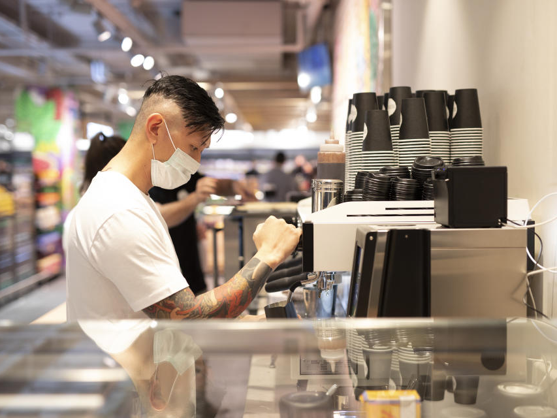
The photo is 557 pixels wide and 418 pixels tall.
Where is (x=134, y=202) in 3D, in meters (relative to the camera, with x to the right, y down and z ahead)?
(-0.40, -0.02, 1.59)

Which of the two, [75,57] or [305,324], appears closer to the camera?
[305,324]

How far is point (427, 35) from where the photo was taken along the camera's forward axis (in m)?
3.35

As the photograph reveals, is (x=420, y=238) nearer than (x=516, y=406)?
No

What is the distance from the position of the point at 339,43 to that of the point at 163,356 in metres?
7.16

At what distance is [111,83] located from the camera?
1055 cm

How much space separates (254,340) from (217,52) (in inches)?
333

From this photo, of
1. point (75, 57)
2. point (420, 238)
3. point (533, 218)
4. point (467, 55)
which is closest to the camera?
point (420, 238)

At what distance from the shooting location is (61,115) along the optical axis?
10.6 meters

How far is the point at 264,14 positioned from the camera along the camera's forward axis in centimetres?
802

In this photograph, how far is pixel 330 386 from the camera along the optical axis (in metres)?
1.02

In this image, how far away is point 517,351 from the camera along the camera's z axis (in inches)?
39.6

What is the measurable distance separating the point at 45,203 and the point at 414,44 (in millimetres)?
7904

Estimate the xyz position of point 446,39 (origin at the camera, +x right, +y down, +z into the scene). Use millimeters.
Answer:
(860, -868, 2951)

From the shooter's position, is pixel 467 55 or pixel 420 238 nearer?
pixel 420 238

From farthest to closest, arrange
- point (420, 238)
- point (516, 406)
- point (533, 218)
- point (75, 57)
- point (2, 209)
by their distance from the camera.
point (75, 57), point (2, 209), point (533, 218), point (420, 238), point (516, 406)

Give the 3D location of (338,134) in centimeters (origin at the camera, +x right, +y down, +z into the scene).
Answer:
(76, -94, 732)

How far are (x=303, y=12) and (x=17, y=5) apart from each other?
405 centimetres

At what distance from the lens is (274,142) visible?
17.2 meters

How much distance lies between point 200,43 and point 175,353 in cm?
758

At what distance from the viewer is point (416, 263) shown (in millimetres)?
1396

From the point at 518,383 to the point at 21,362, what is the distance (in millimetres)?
835

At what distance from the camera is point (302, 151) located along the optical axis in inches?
683
